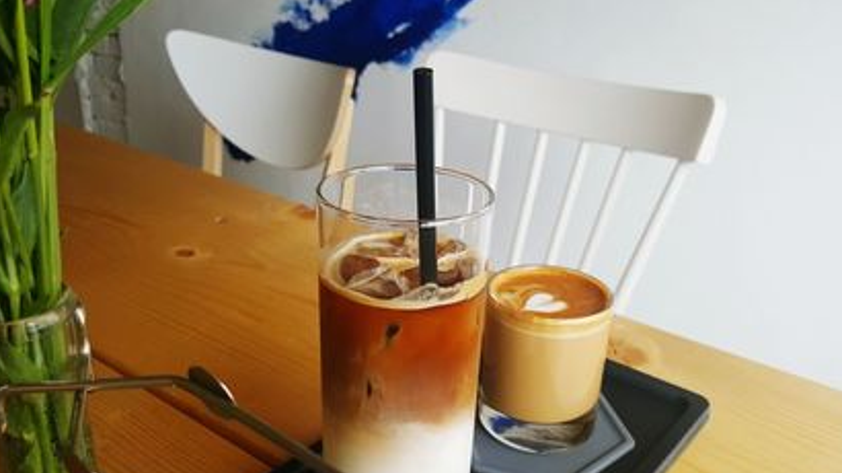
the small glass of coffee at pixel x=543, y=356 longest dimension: 4 in
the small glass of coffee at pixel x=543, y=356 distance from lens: 23 in
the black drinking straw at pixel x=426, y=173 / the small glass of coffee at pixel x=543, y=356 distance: 5 in
